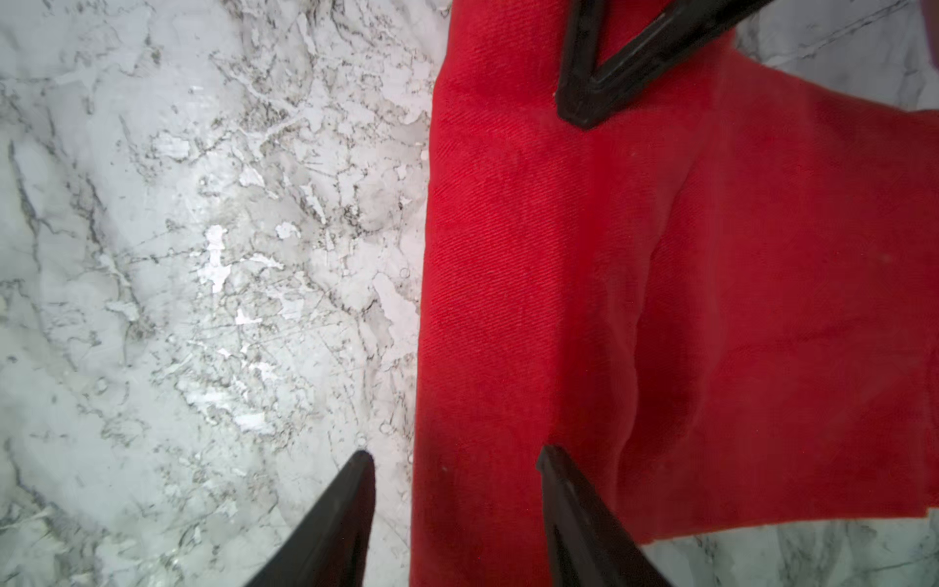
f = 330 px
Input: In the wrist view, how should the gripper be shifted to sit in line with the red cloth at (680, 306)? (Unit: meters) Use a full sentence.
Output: The end effector points straight at the red cloth after shifting 0.09 meters to the right and 0.02 meters up.
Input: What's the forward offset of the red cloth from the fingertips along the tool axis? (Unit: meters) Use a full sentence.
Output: Counting only the direction the gripper points, the red cloth is ahead of the jaw tips by 0.06 meters.
